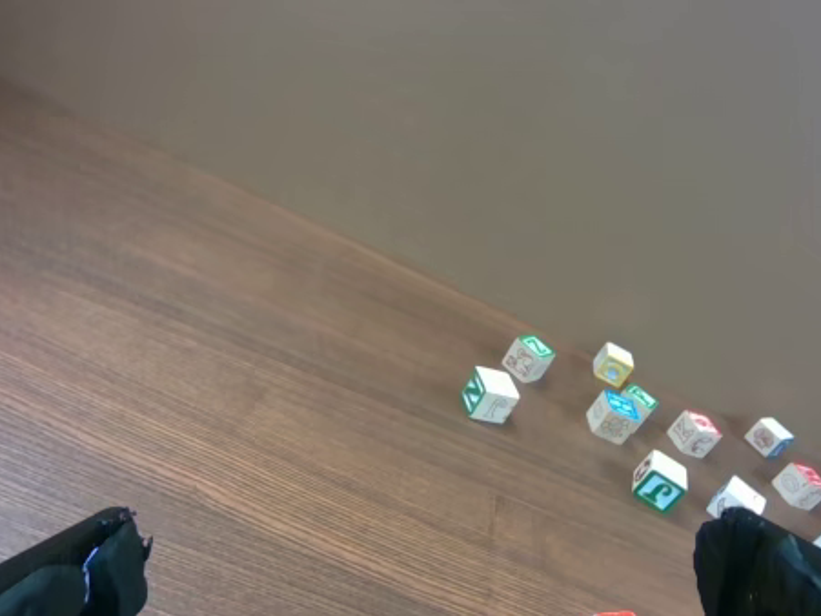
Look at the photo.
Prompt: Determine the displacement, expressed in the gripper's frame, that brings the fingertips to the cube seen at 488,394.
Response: Right: 42 millimetres; down: 159 millimetres; forward: 295 millimetres

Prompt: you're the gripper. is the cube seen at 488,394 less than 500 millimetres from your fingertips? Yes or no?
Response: Yes

